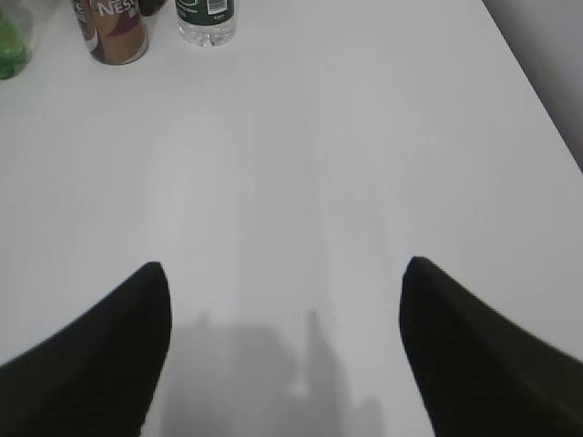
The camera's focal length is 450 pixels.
- Is the green bottle at pixel x=13, y=47 on the gripper's right or left side? Tell me briefly.
- From what I can see, left.
- Distance the end effector must still advance to draw level with the green bottle at pixel x=13, y=47? A rough figure will do. Tell me briefly.
- Estimated 327 millimetres.
- Is it an upward or downward move in the gripper's image to point at the green bottle at pixel x=13, y=47? Tell me briefly.
- Up in the wrist-cam view.
